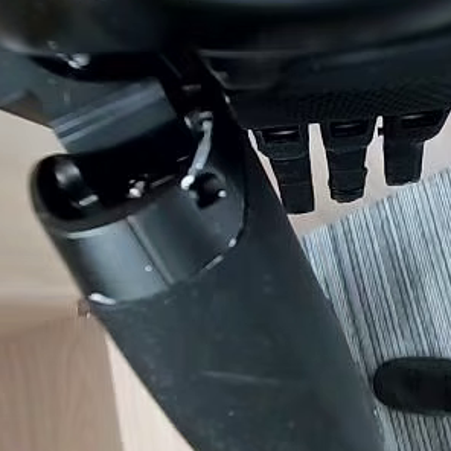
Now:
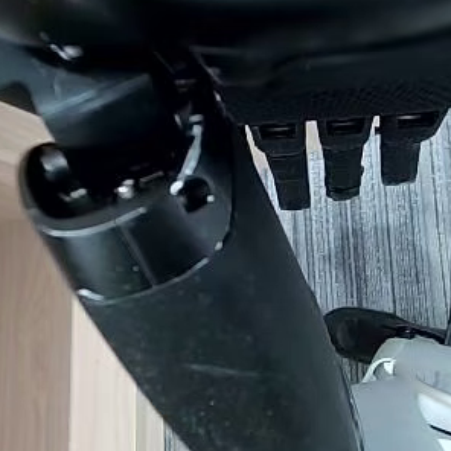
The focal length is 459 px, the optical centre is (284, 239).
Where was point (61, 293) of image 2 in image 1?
[102, 399]
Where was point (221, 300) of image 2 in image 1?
on the gripper
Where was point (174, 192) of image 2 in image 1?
moved
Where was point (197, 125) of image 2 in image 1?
on the gripper
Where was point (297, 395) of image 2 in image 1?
on the gripper
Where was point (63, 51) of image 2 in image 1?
on the gripper
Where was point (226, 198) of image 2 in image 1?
on the gripper
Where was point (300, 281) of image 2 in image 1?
on the gripper
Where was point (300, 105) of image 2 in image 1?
on the gripper
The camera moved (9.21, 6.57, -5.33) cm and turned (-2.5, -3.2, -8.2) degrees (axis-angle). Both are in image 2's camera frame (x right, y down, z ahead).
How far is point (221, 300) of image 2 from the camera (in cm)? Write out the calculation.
Match in image 1: it moves with the camera, so can't triangulate
Depth by eye ≈ 7.2 cm
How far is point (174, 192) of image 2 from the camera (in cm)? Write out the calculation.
Match in image 1: it moved, so can't triangulate
Depth by eye ≈ 6.3 cm
